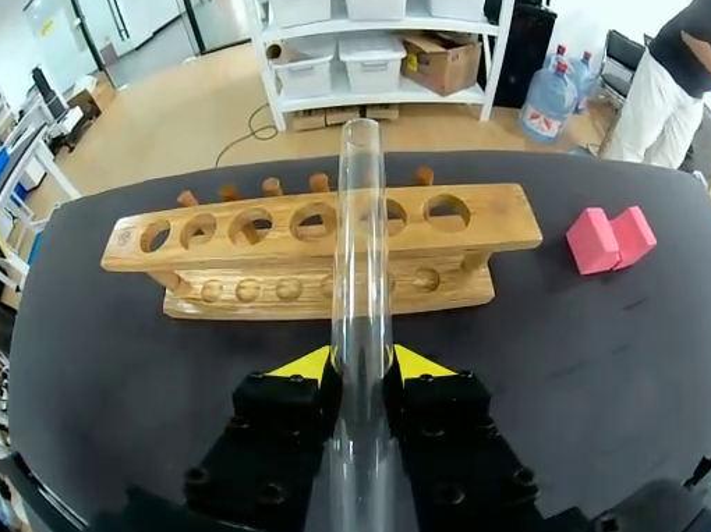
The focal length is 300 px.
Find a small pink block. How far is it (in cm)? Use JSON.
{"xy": [591, 237], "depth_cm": 18.3}
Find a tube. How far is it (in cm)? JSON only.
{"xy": [363, 450], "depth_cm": 8.2}
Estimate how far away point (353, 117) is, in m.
1.455
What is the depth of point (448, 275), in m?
0.186
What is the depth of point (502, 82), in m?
1.406
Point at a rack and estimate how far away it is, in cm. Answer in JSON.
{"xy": [264, 32], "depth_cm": 98.8}
